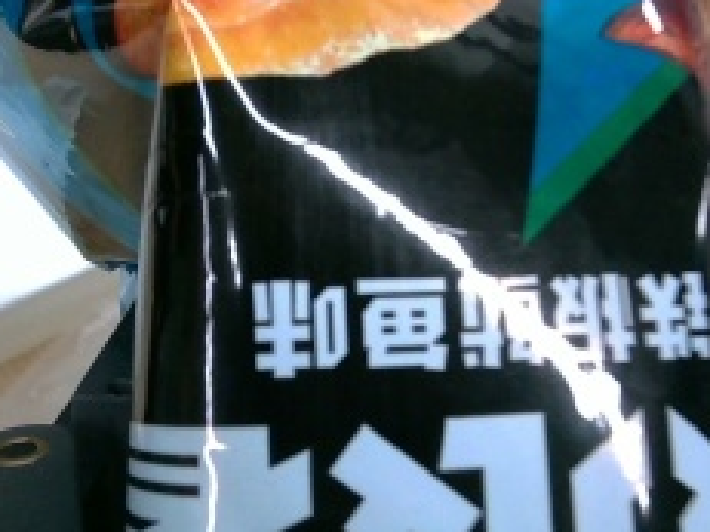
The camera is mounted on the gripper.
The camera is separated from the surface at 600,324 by 6 centimetres.
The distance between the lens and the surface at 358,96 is 6 centimetres.
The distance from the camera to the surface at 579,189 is 6 centimetres.
